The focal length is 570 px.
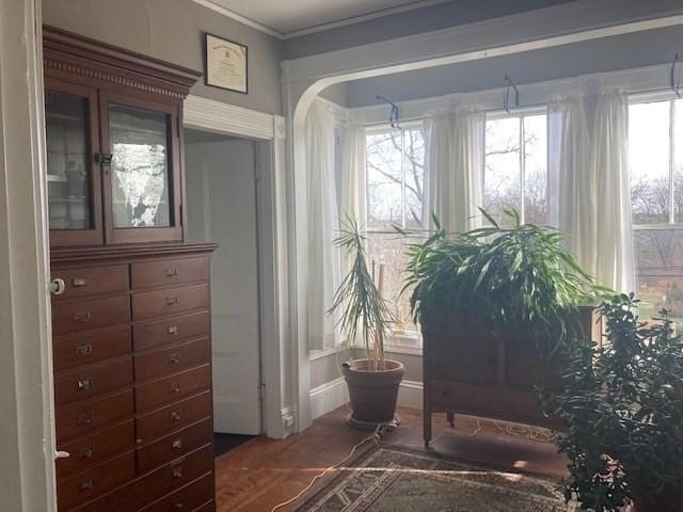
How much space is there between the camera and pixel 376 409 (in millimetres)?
3910

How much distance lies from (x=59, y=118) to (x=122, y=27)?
864 millimetres

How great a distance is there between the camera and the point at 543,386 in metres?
3.20

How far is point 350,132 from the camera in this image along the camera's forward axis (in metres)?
4.46

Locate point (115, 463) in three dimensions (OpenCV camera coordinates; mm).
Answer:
(-857, 788, 2180)

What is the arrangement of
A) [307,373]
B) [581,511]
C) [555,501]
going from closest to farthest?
[581,511]
[555,501]
[307,373]

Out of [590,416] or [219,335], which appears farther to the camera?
[219,335]

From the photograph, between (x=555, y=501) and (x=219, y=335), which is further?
(x=219, y=335)

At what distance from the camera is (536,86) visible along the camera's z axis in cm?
379

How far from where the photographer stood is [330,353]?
4461 millimetres

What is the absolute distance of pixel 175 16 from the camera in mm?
3029

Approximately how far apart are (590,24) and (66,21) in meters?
2.48

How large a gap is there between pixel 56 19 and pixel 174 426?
5.88 ft

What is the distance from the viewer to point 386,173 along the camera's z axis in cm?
448

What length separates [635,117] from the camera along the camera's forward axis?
362 centimetres

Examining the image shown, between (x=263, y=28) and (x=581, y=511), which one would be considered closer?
(x=581, y=511)

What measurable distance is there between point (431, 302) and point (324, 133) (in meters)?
1.53

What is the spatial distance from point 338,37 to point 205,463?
2599 mm

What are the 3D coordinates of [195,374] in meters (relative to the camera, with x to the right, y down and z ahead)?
(-0.64, 0.53, 2.54)

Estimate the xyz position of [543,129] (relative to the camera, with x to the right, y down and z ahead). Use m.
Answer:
(1.37, -0.86, 3.89)

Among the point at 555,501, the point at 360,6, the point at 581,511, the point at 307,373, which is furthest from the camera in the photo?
the point at 307,373

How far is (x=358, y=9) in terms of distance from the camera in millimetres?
3383

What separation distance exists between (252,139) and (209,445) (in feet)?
6.34
